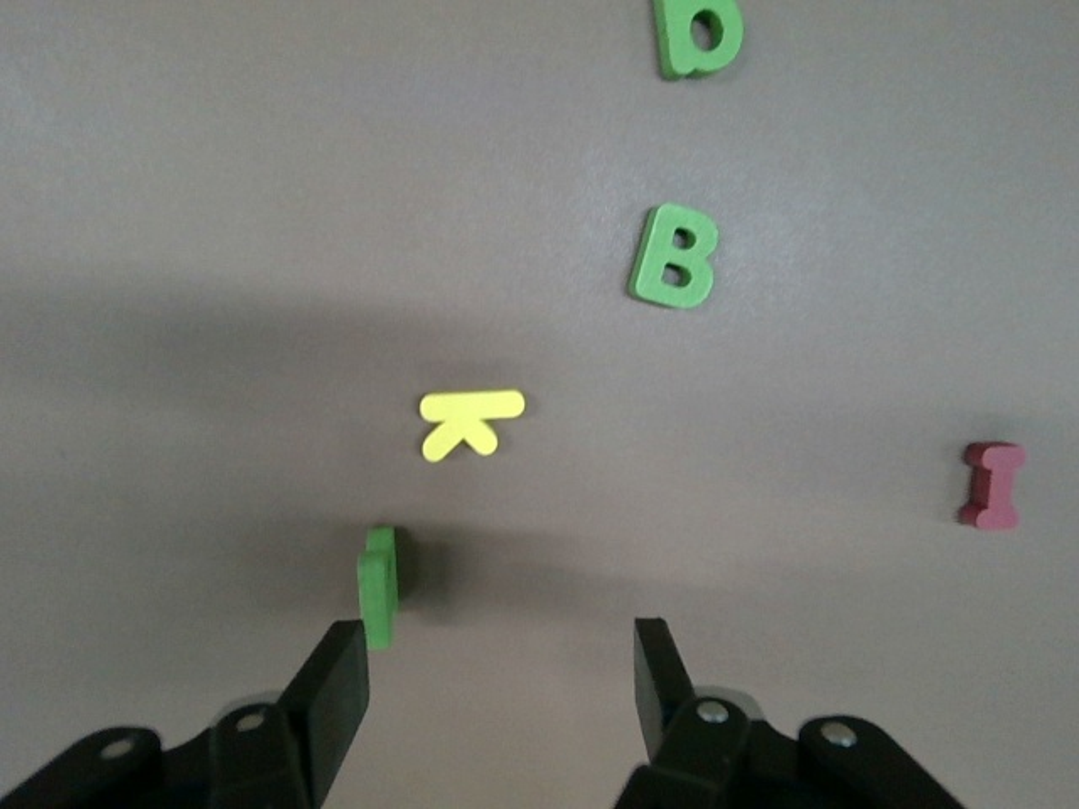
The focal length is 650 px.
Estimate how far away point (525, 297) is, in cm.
21.3
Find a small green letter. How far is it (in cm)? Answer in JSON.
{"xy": [671, 223], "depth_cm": 20.7}
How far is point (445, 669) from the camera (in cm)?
23.5
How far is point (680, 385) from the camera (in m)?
0.224
